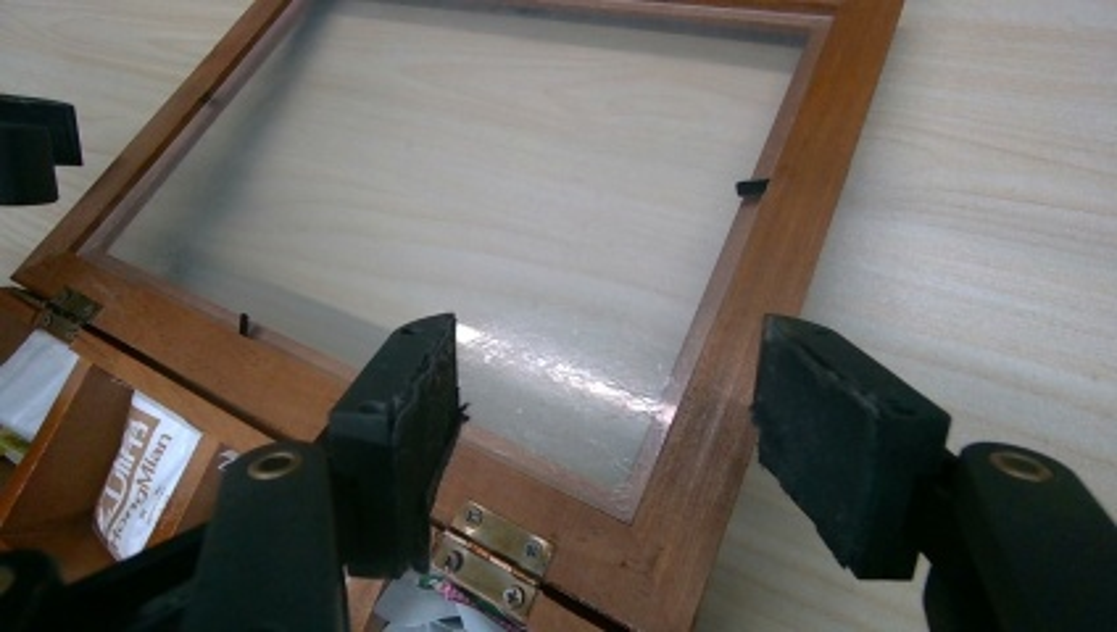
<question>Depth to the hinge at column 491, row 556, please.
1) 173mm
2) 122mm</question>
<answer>2) 122mm</answer>
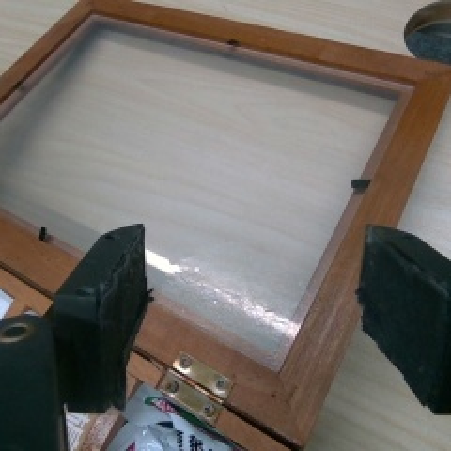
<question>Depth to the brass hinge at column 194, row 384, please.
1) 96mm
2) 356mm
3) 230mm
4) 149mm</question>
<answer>4) 149mm</answer>
